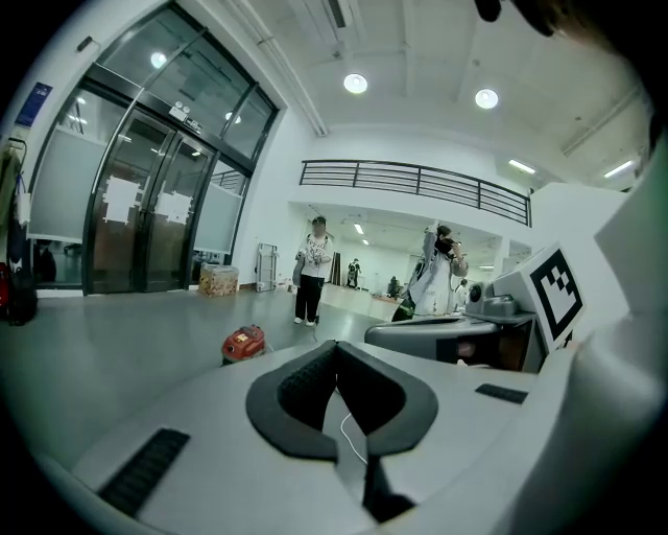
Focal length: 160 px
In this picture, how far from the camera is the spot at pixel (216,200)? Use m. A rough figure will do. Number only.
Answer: 2.5
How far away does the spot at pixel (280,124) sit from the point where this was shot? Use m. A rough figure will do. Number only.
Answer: 2.9
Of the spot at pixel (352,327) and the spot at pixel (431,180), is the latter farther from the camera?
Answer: yes
